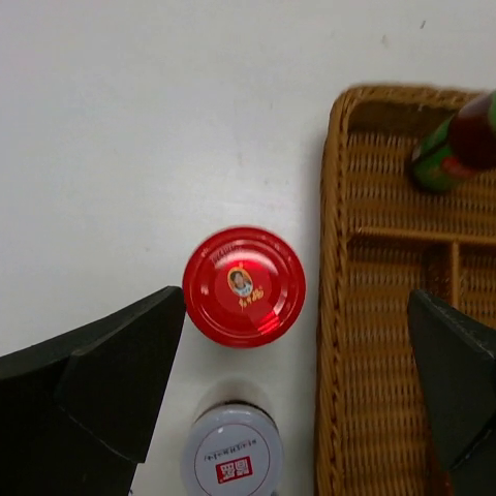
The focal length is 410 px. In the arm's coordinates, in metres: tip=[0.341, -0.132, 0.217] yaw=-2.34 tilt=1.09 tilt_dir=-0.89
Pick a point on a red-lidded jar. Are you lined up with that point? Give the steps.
Red-lidded jar: at (242, 286)
Spot straight below the gripper: (270, 307)
Gap right in the image ≈ -0.016 m
Gap up in the image ≈ 0.011 m
Image right, in the arm's axes = (cos(yaw), sin(yaw)) = (cos(-2.34), sin(-2.34)) = (-0.696, -0.718)
Image up, in the arm's axes = (-sin(yaw), cos(yaw)) = (0.718, -0.696)
Move = gap right × image right + gap up × image up = -0.016 × (-0.696, -0.718) + 0.011 × (0.718, -0.696) = (0.019, 0.004) m
New position = tip + move = (0.341, -0.132) + (0.019, 0.004) = (0.360, -0.128) m
Distance to move = √(0.019² + 0.004²) = 0.019 m
Lined up (within 0.02 m)? 0.019 < 0.02, so yes
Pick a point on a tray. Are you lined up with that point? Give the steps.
Tray: at (332, 311)
Spot straight below the gripper: (270, 307)
Gap right in the image ≈ 0.053 m
Gap up in the image ≈ 0.001 m
Image right, in the arm's axes = (cos(yaw), sin(yaw)) = (cos(-2.34), sin(-2.34)) = (-0.696, -0.718)
Image up, in the arm's axes = (-sin(yaw), cos(yaw)) = (0.718, -0.696)
Move = gap right × image right + gap up × image up = 0.053 × (-0.696, -0.718) + 0.001 × (0.718, -0.696) = (-0.036, -0.039) m
New position = tip + move = (0.341, -0.132) + (-0.036, -0.039) = (0.305, -0.171) m
Distance to move = √((-0.036)² + (-0.039)²) = 0.053 m
Lined up (within 0.02 m)? 0.053 ≥ 0.02, so no
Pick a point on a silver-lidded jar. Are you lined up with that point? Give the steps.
Silver-lidded jar: at (231, 455)
Spot straight below the gripper: (270, 307)
Gap right in the image ≈ -0.016 m
Gap up in the image ≈ -0.085 m
Image right, in the arm's axes = (cos(yaw), sin(yaw)) = (cos(-2.34), sin(-2.34)) = (-0.696, -0.718)
Image up, in the arm's axes = (-sin(yaw), cos(yaw)) = (0.718, -0.696)
Move = gap right × image right + gap up × image up = -0.016 × (-0.696, -0.718) + (-0.085) × (0.718, -0.696) = (-0.050, 0.071) m
New position = tip + move = (0.341, -0.132) + (-0.050, 0.071) = (0.291, -0.061) m
Distance to move = √((-0.050)² + 0.071²) = 0.087 m
Lined up (within 0.02 m)? 0.087 ≥ 0.02, so no
